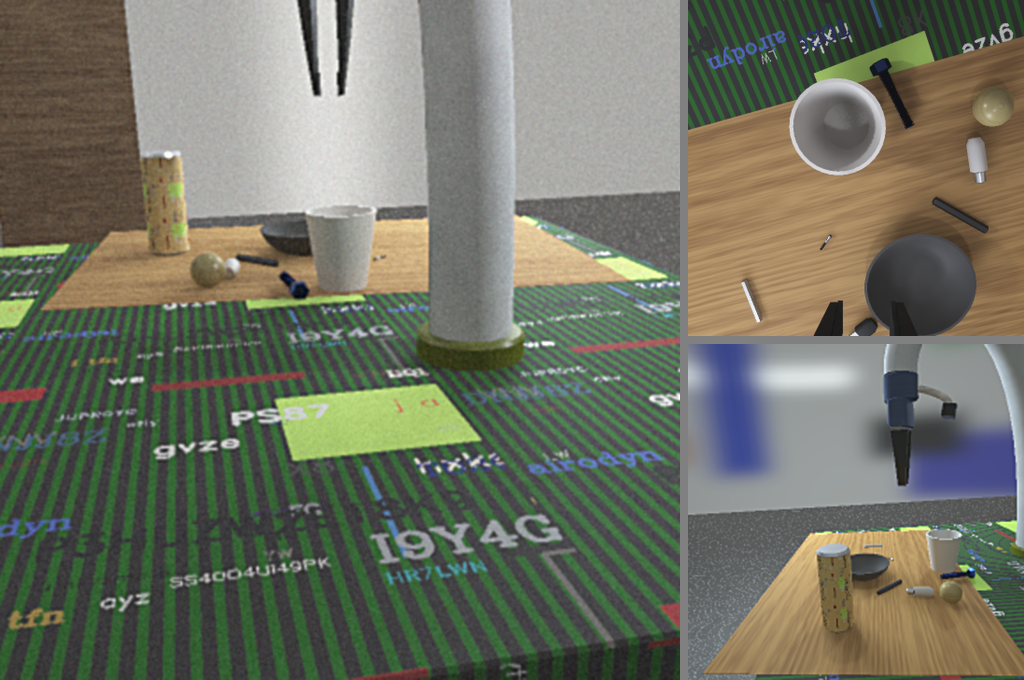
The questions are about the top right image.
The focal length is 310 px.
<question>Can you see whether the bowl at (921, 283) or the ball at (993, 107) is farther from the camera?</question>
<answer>The bowl.</answer>
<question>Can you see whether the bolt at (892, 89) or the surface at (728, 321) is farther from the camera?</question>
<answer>The surface at (728, 321).</answer>
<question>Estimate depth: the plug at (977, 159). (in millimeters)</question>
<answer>311 mm.</answer>
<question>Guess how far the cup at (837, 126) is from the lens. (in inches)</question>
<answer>12.9 in.</answer>
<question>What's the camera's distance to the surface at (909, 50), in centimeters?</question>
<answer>31.6 cm.</answer>
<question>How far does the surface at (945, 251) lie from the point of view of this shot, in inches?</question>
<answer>13.2 in.</answer>
